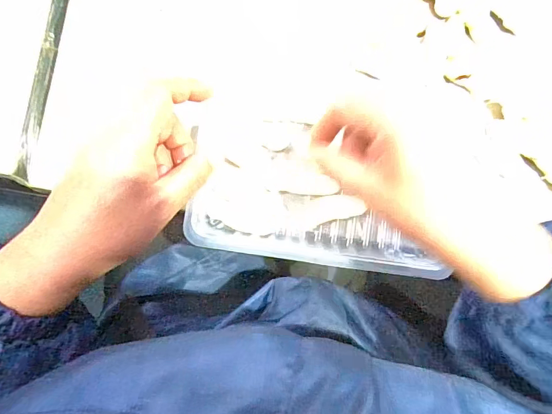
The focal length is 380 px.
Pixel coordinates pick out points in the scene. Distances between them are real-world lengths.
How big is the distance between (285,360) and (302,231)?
14.6 centimetres

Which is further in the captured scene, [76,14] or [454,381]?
[76,14]

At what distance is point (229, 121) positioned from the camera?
30.8 centimetres

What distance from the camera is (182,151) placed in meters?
0.29

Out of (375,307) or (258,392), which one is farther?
(375,307)

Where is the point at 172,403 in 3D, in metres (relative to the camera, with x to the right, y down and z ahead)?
(-0.044, 0.085, 0.169)

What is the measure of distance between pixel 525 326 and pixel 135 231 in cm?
22.7

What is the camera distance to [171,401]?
0.557 ft

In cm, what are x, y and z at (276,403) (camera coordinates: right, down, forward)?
(0.0, 8.1, 15.8)

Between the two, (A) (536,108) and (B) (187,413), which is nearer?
(B) (187,413)

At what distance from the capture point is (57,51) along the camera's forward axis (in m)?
0.32

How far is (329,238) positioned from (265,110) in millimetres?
117

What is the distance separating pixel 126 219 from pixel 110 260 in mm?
28

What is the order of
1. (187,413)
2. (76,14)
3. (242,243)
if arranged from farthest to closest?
(76,14)
(242,243)
(187,413)

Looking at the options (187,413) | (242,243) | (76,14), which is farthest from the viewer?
(76,14)

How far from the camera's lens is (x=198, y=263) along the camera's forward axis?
365mm

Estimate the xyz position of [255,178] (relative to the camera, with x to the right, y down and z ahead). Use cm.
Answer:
(-1.6, -2.3, 31.4)

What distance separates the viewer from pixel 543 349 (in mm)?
186

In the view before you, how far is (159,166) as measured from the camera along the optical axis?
0.29 metres

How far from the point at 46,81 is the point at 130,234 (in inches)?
6.59

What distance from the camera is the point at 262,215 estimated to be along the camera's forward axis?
31.1cm

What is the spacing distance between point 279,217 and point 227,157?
0.06m

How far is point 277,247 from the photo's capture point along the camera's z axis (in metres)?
0.30
